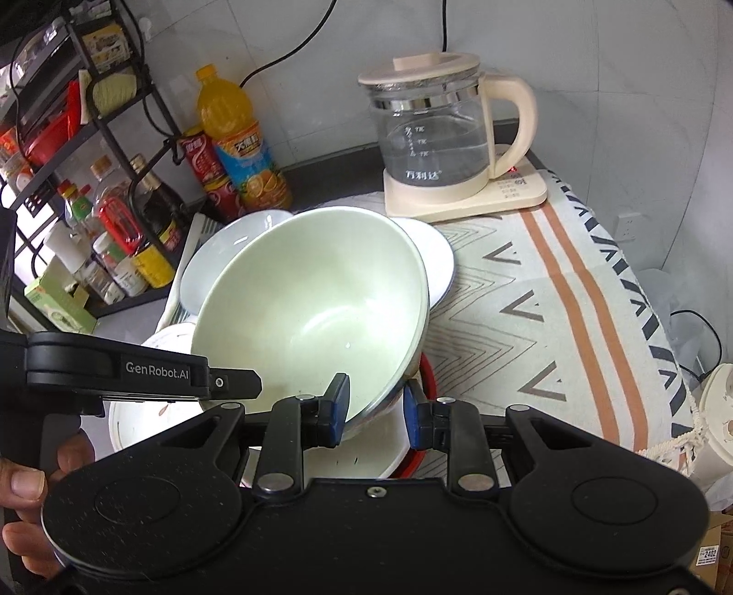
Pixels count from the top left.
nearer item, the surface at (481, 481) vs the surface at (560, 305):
The surface at (481, 481).
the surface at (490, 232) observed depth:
16.0 in.
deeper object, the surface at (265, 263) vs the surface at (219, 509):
The surface at (265, 263).
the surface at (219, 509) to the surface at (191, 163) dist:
23.2 in.
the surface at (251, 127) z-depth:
17.5 in.
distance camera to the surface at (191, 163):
19.0 in.
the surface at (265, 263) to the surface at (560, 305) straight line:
11.0 in.
